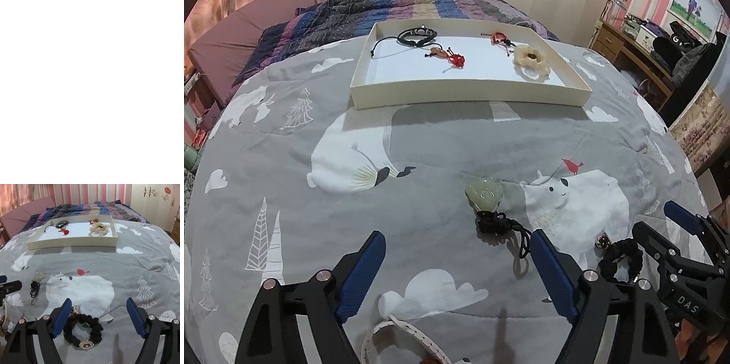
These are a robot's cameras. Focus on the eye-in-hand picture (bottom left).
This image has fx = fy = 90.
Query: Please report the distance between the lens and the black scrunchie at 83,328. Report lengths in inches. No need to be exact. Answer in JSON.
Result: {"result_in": 5}
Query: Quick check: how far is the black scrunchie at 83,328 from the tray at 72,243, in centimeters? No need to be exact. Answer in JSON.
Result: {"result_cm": 23}
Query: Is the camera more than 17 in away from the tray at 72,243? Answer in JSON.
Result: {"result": false}
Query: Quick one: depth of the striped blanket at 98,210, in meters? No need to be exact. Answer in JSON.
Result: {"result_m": 1.32}
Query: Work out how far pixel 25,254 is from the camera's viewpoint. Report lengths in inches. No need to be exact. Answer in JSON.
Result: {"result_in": 11}
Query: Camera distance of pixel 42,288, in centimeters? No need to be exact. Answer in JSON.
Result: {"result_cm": 19}
